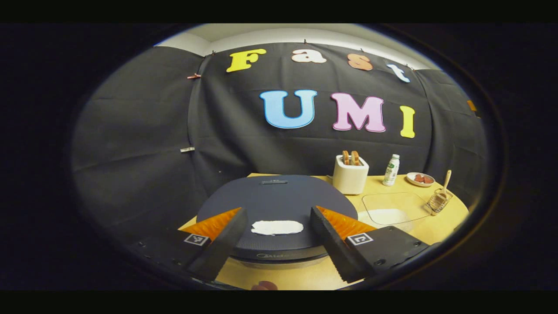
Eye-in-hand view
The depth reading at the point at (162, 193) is 618 mm.
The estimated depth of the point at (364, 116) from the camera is 700 mm.
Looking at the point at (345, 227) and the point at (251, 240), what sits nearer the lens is the point at (345, 227).
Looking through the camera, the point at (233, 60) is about 692 mm away.
